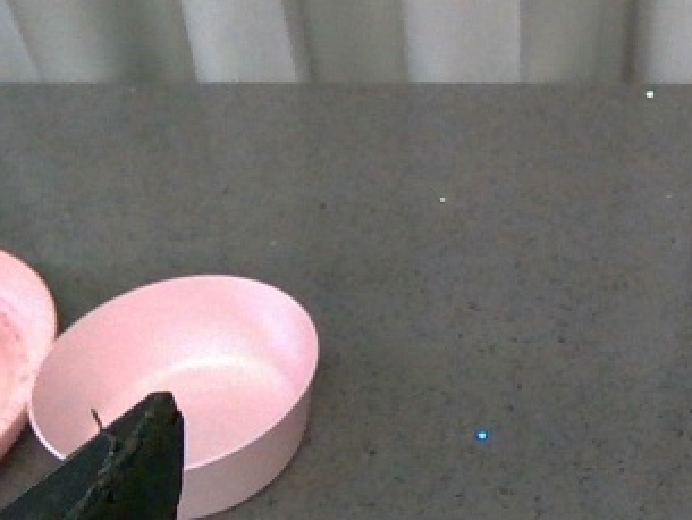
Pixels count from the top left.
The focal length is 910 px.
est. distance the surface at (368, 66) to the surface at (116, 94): 19.9 cm
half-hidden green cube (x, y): not in the image
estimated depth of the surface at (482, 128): 64.9 cm
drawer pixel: not in view
